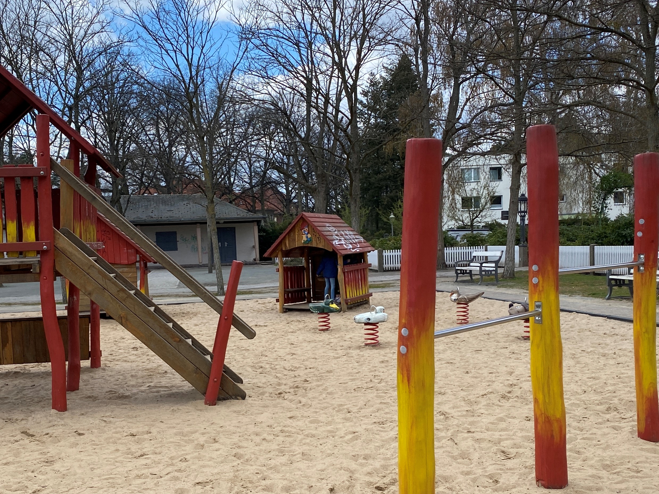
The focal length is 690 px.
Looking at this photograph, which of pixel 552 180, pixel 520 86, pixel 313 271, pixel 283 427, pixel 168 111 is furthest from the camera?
pixel 168 111

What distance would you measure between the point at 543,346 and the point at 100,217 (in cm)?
1071

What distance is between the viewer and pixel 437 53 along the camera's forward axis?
27.6 meters

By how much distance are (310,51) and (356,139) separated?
406cm

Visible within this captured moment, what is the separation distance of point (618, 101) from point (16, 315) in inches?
757

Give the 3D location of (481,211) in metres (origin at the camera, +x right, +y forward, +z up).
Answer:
(9.96, 46.00, 2.29)

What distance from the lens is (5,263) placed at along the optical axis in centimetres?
687

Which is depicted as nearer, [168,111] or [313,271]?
[313,271]

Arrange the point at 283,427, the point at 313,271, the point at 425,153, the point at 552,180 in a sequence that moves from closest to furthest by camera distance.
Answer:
the point at 425,153 < the point at 552,180 < the point at 283,427 < the point at 313,271

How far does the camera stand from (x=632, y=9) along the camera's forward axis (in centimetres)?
1967

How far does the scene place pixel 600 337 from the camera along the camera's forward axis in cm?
1058

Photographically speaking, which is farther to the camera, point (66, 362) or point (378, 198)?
point (378, 198)

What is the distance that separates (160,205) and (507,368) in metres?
39.8

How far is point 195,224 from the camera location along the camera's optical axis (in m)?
44.8

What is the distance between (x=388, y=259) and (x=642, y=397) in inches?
1202

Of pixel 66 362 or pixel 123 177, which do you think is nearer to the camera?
pixel 66 362

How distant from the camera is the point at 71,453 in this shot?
5413 millimetres

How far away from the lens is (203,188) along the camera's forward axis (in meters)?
24.8

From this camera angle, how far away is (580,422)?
6.01 m

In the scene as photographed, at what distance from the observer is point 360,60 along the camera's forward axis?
29.3 m

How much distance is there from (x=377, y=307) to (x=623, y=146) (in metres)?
14.4

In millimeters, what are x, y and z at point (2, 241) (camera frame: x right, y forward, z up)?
(-3263, 6887, 57)

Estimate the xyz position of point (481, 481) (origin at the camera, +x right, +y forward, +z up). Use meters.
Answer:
(1.02, 4.55, -1.56)
